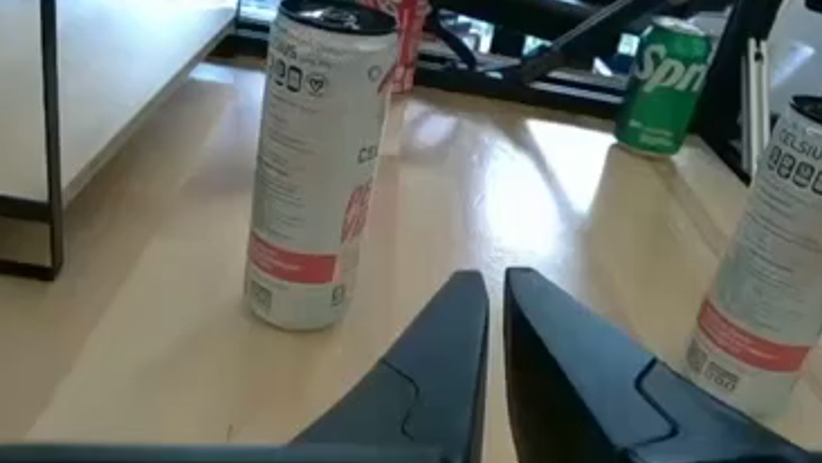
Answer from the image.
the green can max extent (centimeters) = 12
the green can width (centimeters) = 6
